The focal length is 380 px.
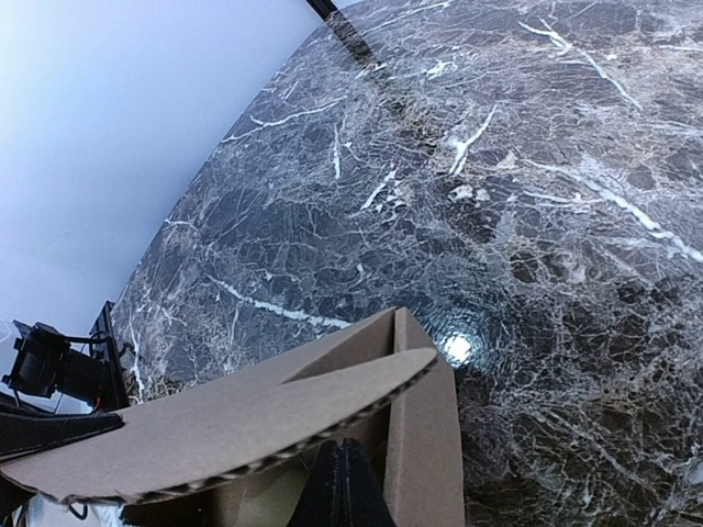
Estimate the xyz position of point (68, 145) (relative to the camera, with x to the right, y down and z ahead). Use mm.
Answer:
(-444, -194, 481)

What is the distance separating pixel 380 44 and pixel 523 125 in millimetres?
275

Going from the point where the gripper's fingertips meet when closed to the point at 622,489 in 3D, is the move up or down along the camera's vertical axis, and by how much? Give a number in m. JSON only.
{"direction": "down", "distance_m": 0.036}

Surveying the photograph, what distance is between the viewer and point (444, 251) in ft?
0.704

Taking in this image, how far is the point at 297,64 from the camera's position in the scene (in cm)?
56.4

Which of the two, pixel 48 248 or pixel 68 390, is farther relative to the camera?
pixel 48 248

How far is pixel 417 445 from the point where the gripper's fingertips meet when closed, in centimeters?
2.5

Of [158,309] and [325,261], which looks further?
[158,309]

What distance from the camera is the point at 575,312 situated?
150mm

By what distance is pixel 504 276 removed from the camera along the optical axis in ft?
0.600

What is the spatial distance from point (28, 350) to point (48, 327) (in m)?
0.052

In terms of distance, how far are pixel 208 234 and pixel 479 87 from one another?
33.3 cm

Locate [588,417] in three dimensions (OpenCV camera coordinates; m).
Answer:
(0.103, 0.064, 0.125)

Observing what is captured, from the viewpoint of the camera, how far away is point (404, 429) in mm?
102

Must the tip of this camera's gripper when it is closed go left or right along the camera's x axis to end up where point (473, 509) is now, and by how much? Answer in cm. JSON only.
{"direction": "right", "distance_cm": 5.8}

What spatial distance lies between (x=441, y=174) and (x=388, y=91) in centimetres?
14.6

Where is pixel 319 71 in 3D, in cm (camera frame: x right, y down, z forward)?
(-3.1, -27.1, 48.3)

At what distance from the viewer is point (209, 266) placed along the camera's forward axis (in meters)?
0.387

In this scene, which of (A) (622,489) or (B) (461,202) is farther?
(B) (461,202)

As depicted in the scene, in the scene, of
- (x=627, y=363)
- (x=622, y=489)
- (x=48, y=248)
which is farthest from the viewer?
(x=48, y=248)

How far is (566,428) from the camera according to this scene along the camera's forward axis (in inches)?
5.08

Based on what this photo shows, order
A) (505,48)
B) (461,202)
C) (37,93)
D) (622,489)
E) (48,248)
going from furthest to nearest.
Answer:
(48,248)
(37,93)
(505,48)
(461,202)
(622,489)

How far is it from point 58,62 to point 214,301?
495 millimetres

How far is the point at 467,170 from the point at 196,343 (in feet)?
0.906

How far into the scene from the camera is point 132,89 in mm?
518

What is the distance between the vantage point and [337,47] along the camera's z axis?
1.625ft

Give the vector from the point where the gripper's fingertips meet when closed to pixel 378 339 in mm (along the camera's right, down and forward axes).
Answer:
(14, -23, 49)
